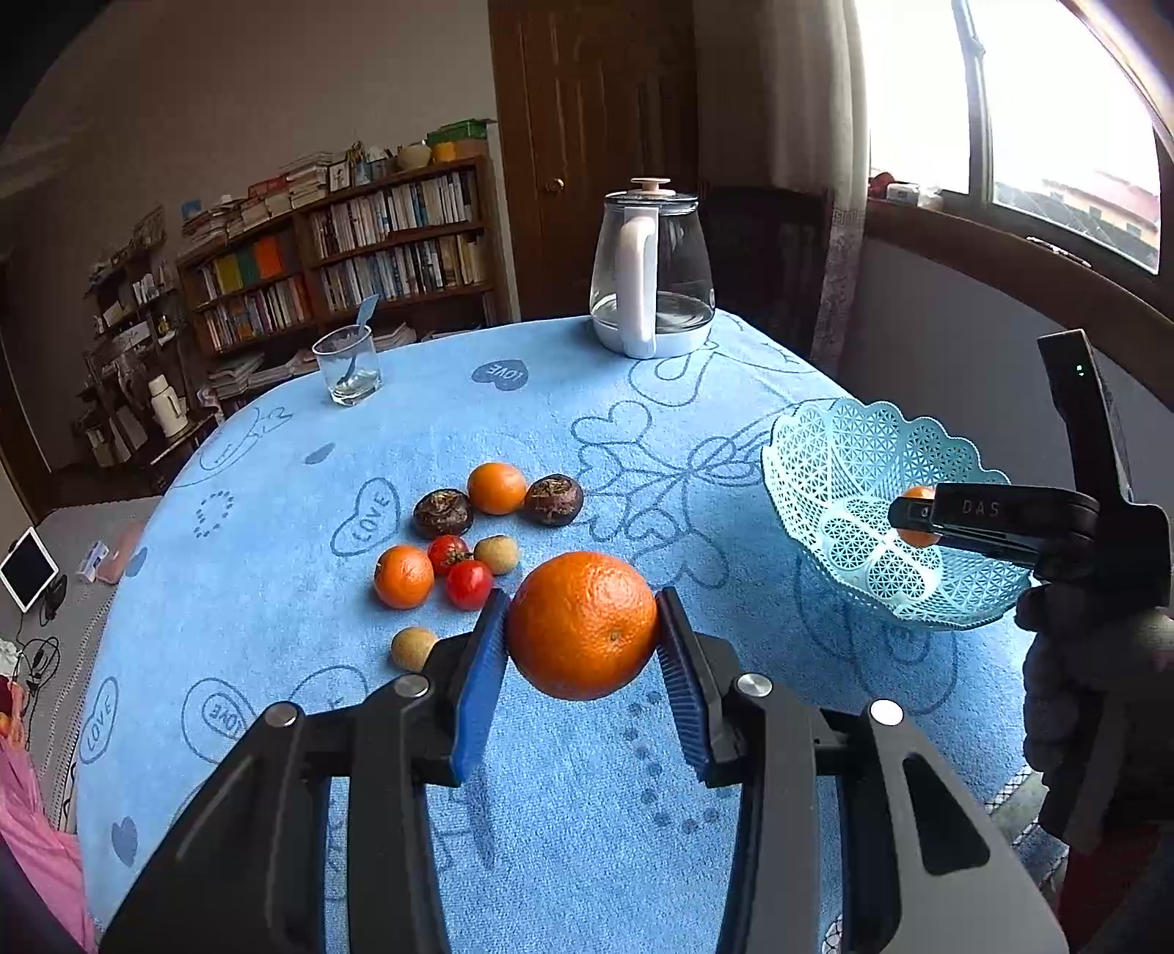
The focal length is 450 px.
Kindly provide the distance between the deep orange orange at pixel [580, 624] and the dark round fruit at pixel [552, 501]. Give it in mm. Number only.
199

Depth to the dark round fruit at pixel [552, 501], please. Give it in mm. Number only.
297

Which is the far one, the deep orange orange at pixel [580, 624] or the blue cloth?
blue cloth

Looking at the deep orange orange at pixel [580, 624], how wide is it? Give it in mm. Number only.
36

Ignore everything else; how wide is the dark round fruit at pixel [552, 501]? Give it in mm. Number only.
38

